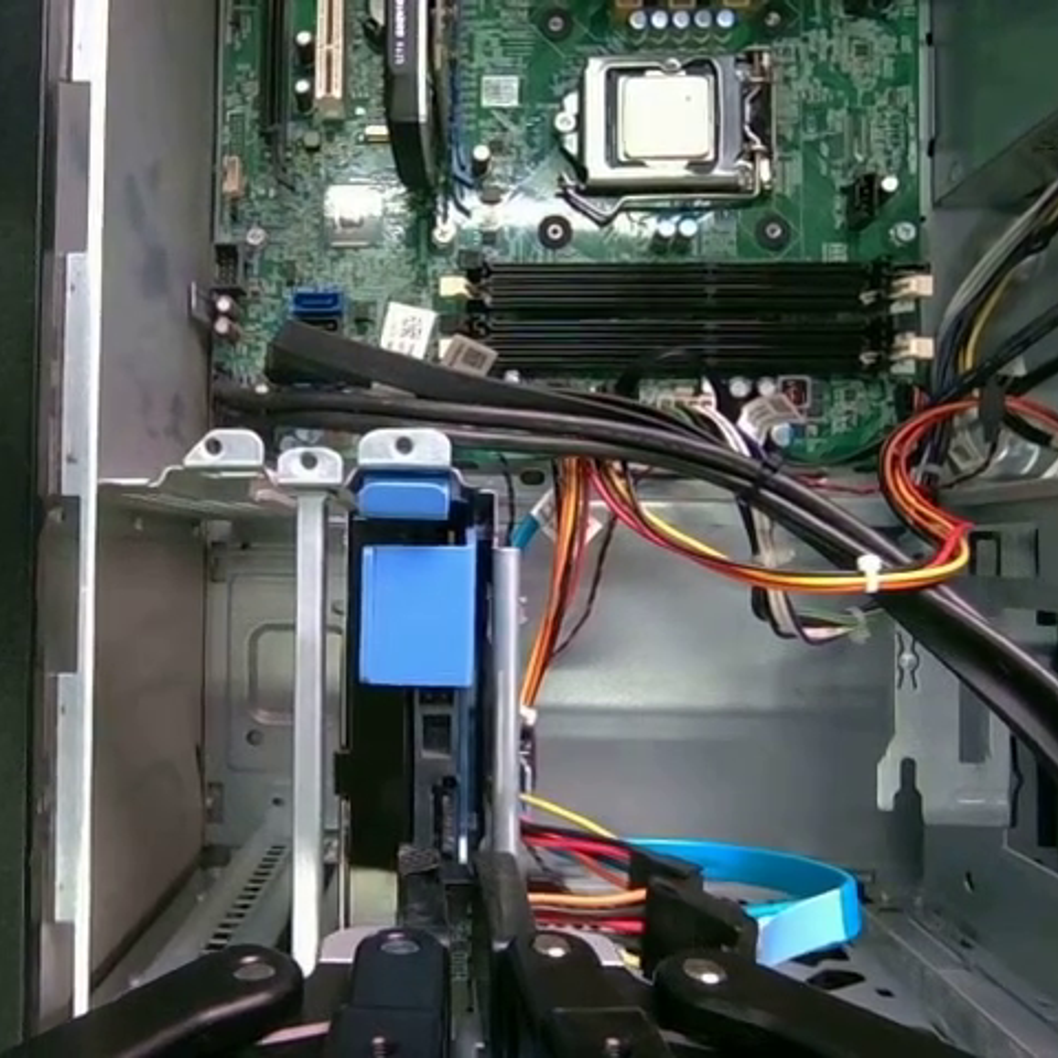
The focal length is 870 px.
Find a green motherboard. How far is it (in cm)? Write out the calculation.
Location: (318, 210)
Opposite edges: (219, 190), (920, 190)
Size in pixels = 920 − 219 = 701 px
True size ≈ 24.6 cm
Distance = focal length × true size / size in pixels = 870 × 24.6 / 701 = 30.5 cm
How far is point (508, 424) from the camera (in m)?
0.24
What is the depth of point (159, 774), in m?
0.26
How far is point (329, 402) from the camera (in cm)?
24.5
